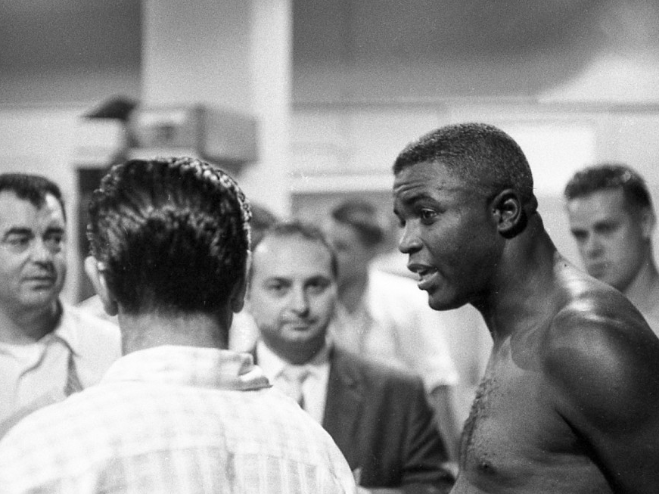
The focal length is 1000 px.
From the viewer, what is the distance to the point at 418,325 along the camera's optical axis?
153 inches

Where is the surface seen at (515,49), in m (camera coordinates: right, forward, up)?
(1.07, 5.78, 1.13)

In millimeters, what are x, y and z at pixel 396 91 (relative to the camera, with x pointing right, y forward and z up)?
(390, 5909, 914)

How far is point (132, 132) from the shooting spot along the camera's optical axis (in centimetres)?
418

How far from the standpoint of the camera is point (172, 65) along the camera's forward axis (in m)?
4.79

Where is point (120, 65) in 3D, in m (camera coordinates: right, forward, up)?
(-1.42, 6.83, 1.24)

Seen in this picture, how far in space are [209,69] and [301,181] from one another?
1.21 metres

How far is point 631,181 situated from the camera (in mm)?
2752

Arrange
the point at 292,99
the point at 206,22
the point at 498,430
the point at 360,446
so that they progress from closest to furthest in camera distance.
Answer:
the point at 498,430
the point at 360,446
the point at 206,22
the point at 292,99

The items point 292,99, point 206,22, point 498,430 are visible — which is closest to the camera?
point 498,430

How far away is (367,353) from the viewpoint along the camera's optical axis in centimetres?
368

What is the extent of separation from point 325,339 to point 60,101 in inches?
194

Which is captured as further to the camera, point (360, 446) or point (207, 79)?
point (207, 79)

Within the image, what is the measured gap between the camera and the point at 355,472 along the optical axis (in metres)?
2.16

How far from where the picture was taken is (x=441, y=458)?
2.33 meters

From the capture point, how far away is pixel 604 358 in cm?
145

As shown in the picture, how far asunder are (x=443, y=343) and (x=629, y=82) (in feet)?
8.33

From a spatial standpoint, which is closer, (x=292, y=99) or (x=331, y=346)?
(x=331, y=346)

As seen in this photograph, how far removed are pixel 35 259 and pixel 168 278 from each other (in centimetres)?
121

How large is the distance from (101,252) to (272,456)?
32 cm

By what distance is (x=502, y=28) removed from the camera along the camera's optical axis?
586cm

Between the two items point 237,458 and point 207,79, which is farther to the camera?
point 207,79

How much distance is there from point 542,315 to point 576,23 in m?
4.38
